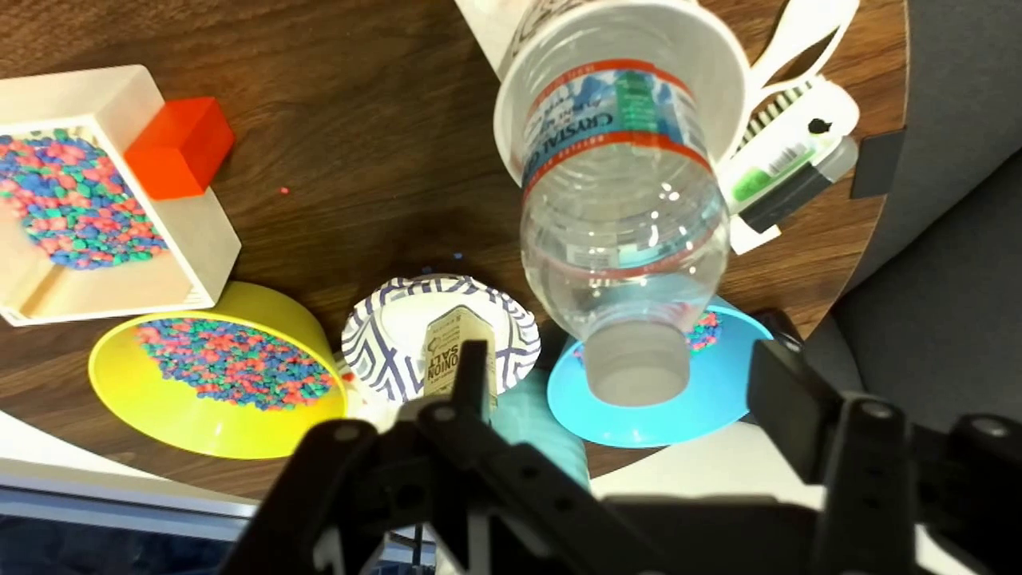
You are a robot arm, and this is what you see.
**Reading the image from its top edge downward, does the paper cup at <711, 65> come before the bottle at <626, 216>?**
yes

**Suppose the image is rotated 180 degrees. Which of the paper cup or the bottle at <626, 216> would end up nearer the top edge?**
the bottle

